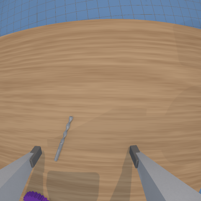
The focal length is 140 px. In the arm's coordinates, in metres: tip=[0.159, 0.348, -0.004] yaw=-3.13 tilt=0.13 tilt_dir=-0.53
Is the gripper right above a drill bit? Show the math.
Drill bit: pixel (62, 139)
Going straight down, the gripper lands at: (85, 147)
Offset right in the picture ~ -0.019 m
Offset up in the picture ~ 0.007 m
Picture right, in the arm's axes = (cos(yaw), sin(yaw)) = (cos(-3.13), sin(-3.13)) = (-1.000, -0.012)
Picture up, in the arm's axes = (-sin(yaw), cos(yaw)) = (0.012, -1.000)
Move = offset right * picture right + offset up * picture up = -0.019 * (-1.000, -0.012) + 0.007 * (0.012, -1.000) = (0.019, -0.007) m
New position = tip + move = (0.159, 0.348) + (0.019, -0.007) = (0.178, 0.341) m
Distance to move = sqrt(0.019**2 + (-0.007)**2) = 0.02025 m
Lined up (within 0.02 m)? 0.02025 >= 0.02, so no
